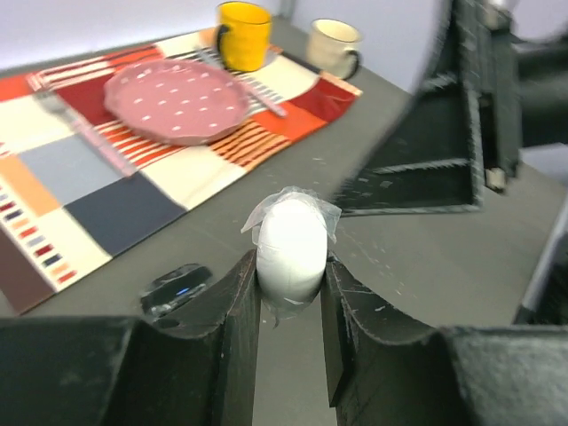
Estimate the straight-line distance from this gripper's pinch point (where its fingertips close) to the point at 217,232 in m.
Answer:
0.243

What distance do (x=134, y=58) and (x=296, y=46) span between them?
347 mm

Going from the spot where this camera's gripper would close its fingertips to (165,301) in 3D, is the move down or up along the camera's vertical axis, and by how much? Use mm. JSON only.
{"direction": "down", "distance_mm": 55}

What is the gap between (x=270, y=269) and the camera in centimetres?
11.2

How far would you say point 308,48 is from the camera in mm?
629

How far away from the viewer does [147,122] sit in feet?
1.501

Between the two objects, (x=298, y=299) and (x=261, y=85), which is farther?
(x=261, y=85)

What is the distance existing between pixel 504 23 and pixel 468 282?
319 mm

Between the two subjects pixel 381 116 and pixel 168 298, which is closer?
pixel 168 298

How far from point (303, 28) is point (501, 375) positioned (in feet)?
3.132

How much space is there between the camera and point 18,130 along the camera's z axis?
41.1 cm

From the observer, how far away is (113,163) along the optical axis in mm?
403

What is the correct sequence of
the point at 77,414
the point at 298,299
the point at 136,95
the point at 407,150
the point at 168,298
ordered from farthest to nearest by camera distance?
the point at 136,95
the point at 168,298
the point at 407,150
the point at 298,299
the point at 77,414

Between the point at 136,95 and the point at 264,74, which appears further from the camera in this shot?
the point at 264,74

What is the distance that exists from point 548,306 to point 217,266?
1.253 ft

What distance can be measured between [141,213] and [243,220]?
0.110m

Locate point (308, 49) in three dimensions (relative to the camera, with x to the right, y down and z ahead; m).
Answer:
(0.036, -0.300, 0.629)

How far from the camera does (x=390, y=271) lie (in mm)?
394

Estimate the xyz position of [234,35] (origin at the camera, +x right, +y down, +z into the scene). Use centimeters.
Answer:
(-8.6, -28.6, 55.2)

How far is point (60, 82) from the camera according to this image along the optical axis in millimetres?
476

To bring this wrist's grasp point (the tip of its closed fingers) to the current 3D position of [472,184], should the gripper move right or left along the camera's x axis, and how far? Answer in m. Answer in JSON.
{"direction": "right", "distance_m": 0.086}

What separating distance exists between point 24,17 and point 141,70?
0.558ft

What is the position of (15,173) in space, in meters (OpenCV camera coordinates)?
(-0.296, -0.043, 0.371)

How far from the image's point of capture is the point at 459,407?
30 millimetres

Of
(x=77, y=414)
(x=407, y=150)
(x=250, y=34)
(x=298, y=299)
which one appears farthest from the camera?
(x=250, y=34)

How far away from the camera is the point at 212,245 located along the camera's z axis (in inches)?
14.48

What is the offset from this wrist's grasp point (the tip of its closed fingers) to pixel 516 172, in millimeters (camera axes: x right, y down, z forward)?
(116, -40, 28)
